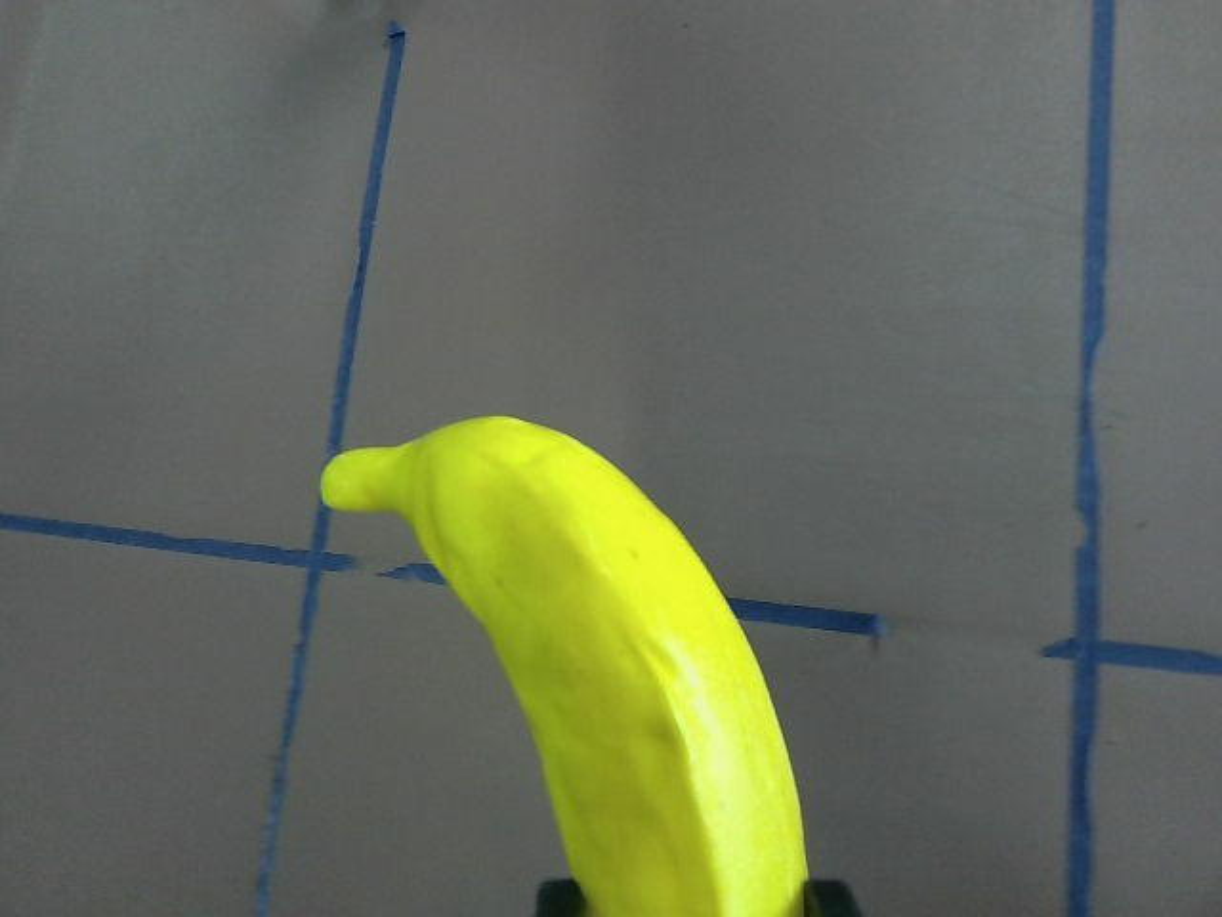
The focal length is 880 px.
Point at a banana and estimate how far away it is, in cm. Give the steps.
Pixel: (621, 648)
Opposite edges: (526, 713), (719, 590)
Apparent size = sqrt((719 - 526)**2 + (713 - 590)**2) = 229 px
Actual size ~ 3.7 cm
Depth = focal length * actual size / apparent size = 880 * 3.7 / 229 = 14.2 cm
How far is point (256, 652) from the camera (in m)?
0.503
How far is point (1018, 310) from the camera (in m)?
0.423
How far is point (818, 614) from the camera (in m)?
0.422
